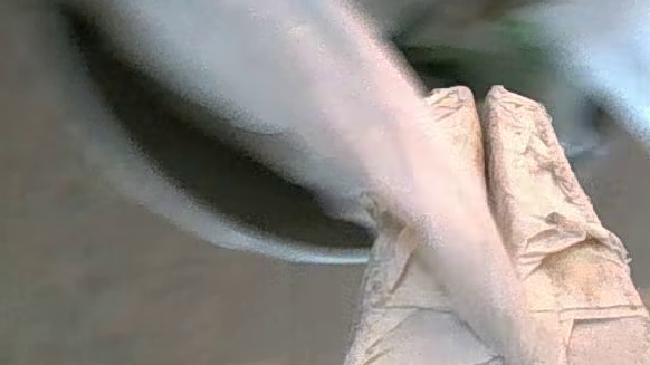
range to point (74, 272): 21.0 in
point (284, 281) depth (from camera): 23.5 in
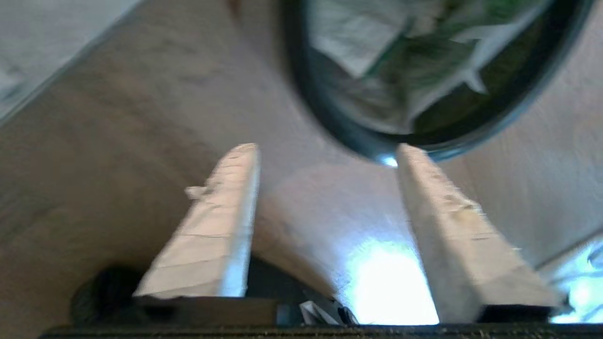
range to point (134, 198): 21.2 in
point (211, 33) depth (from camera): 17.8 in
